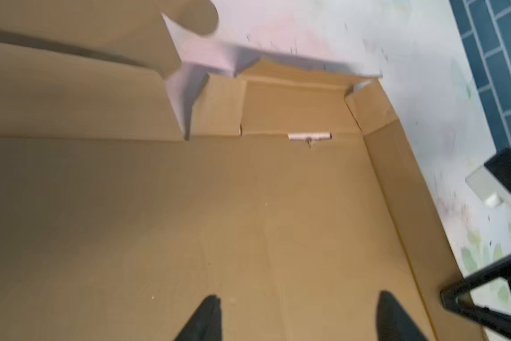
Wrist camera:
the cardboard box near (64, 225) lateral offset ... Left 0.14 m
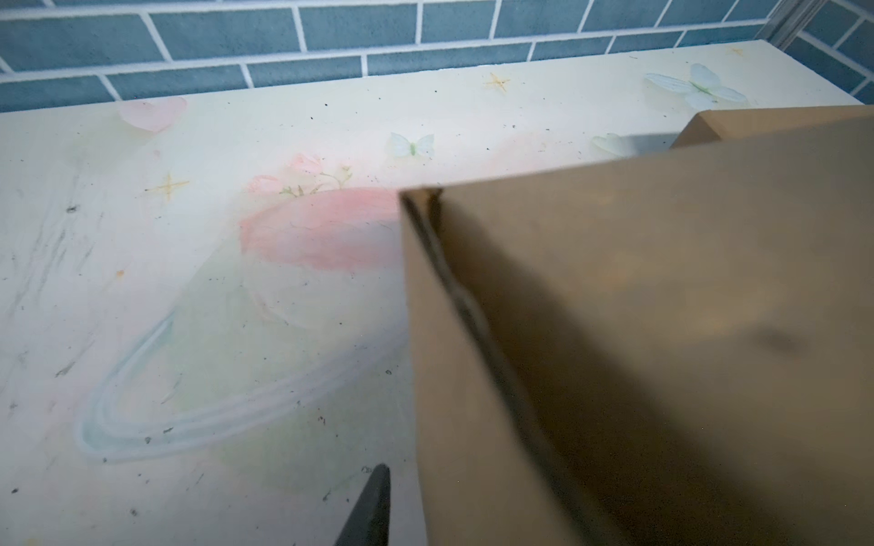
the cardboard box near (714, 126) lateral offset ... Right 0.22 m
